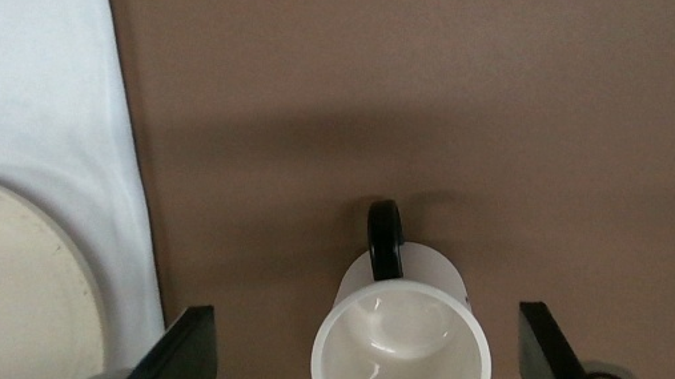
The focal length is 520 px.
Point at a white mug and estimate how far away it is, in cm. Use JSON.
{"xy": [402, 366], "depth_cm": 34.8}
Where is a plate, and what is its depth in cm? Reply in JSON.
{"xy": [39, 333], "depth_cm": 34.5}
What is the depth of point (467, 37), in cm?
33.5
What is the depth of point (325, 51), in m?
0.337
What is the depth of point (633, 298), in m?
0.349
